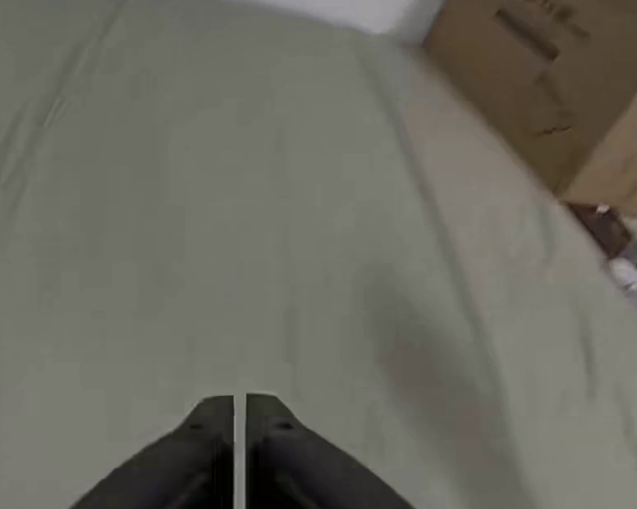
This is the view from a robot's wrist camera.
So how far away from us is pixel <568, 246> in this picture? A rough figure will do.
About 0.73 metres
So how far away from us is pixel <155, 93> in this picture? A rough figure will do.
About 0.52 metres
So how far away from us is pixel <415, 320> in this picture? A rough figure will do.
About 0.45 metres
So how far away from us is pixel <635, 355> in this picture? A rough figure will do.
About 0.61 metres
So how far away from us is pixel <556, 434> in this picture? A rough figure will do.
About 0.43 metres
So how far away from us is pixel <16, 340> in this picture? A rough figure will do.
About 0.27 metres
